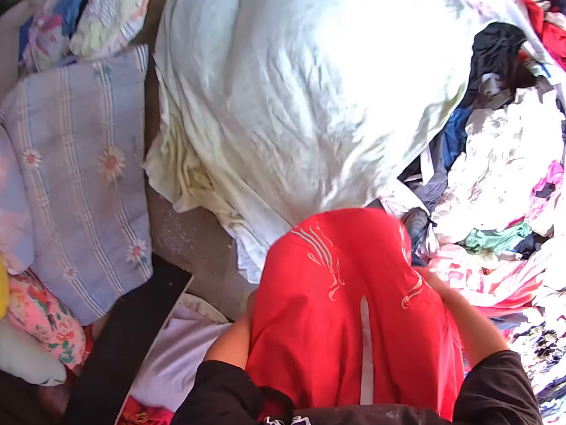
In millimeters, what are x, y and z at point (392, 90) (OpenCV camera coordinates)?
(326, -378, 659)

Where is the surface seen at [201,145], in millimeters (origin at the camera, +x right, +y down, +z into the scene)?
(-361, -290, 1045)

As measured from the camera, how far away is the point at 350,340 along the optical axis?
1.701 feet

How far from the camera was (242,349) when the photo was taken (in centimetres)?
53.1

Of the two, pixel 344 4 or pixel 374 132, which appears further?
pixel 374 132

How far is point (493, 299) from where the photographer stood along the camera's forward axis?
0.78m

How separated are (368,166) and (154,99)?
1.06m

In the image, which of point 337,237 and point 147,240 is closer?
point 337,237

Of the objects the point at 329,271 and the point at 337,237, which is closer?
the point at 329,271

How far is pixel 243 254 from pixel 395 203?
0.76 m

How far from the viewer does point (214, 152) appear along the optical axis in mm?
1038

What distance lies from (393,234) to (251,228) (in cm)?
67.2

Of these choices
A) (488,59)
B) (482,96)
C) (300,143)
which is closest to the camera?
(488,59)

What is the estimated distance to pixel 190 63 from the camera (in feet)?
2.87

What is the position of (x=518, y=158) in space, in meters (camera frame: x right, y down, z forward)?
(0.720, -0.170, 0.510)

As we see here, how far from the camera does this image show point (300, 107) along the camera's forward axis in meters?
0.81

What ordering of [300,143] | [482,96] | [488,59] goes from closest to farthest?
[488,59], [482,96], [300,143]

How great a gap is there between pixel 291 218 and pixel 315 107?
46.7cm

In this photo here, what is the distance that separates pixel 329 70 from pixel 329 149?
11.83 inches

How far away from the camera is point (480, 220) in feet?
2.36

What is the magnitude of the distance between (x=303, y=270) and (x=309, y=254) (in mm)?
59

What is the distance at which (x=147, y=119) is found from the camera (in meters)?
1.13

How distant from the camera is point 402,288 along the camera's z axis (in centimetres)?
49.7
